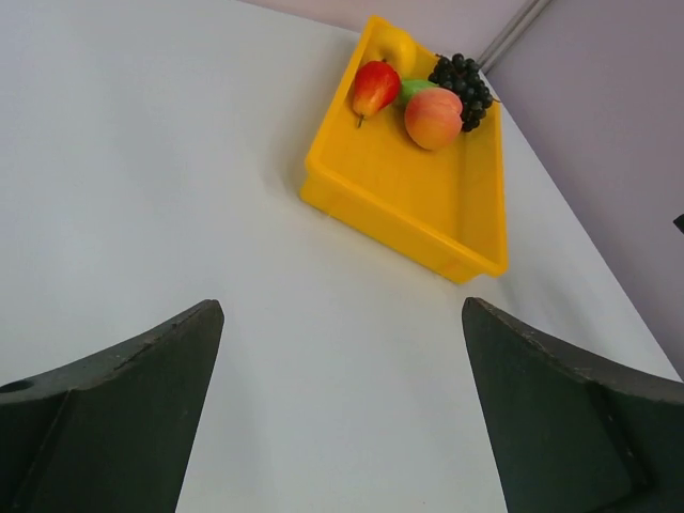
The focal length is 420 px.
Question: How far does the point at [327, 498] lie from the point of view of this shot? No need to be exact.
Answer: Approximately 31 centimeters.

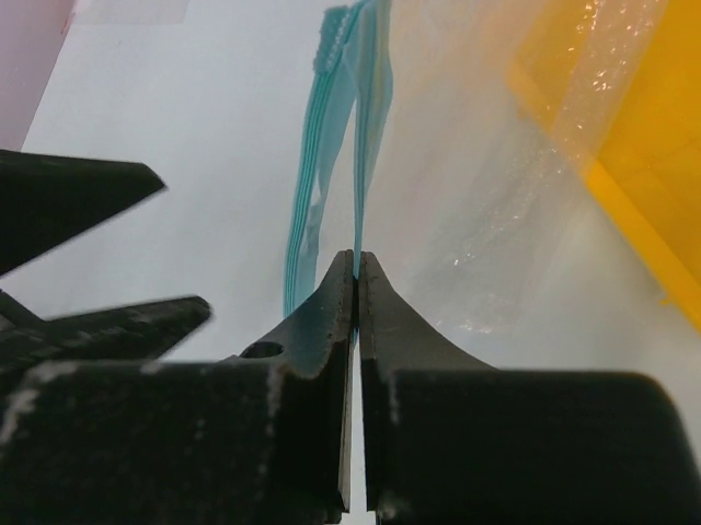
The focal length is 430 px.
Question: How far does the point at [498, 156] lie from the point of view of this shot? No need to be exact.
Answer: Approximately 35 centimeters.

